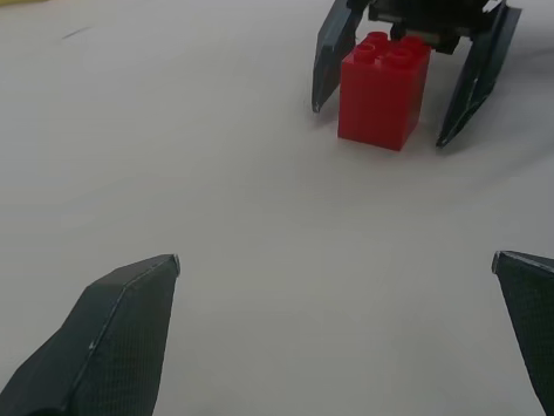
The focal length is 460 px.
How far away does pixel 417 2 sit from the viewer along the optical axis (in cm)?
23.5

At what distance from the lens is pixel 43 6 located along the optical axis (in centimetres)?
44.4

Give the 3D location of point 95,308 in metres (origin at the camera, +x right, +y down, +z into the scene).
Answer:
(-0.028, 0.015, 0.070)

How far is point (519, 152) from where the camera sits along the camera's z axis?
0.678 feet

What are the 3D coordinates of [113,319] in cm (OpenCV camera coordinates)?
(-2.4, 1.7, 6.8)

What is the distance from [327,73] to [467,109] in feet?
0.236

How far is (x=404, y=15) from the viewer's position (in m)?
0.240

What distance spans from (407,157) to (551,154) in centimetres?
6.4

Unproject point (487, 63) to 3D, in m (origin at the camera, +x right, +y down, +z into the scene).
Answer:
(0.097, -0.066, 0.213)

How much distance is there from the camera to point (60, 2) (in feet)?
1.476

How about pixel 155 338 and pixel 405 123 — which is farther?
pixel 405 123

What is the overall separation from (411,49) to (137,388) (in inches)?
7.53

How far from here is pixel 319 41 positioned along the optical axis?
0.799ft

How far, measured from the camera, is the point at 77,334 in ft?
0.213

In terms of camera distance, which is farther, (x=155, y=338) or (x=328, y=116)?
(x=328, y=116)

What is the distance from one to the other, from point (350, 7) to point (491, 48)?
0.242 ft

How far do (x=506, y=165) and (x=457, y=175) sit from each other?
2.3 centimetres

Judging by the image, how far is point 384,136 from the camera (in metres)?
0.216

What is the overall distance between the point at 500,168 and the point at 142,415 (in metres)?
0.180

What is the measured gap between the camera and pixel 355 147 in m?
0.219
